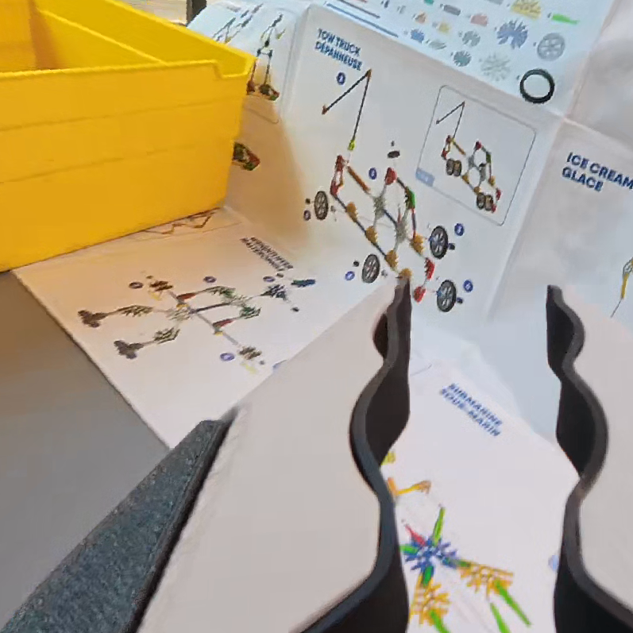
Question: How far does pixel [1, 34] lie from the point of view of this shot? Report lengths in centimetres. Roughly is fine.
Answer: From the viewpoint of this photo, pixel [1, 34] is 54 cm away.

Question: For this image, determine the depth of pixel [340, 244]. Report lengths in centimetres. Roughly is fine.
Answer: Seen from the camera, pixel [340, 244] lies at a depth of 42 cm.

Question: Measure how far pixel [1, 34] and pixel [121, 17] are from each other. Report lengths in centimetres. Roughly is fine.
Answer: The 3D distance between pixel [1, 34] and pixel [121, 17] comes to 10 cm.

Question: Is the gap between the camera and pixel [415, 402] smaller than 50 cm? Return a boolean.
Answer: True

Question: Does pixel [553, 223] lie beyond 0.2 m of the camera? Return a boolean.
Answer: True

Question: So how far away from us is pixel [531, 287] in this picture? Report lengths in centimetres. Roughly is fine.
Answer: The range from the camera to pixel [531, 287] is 32 cm.

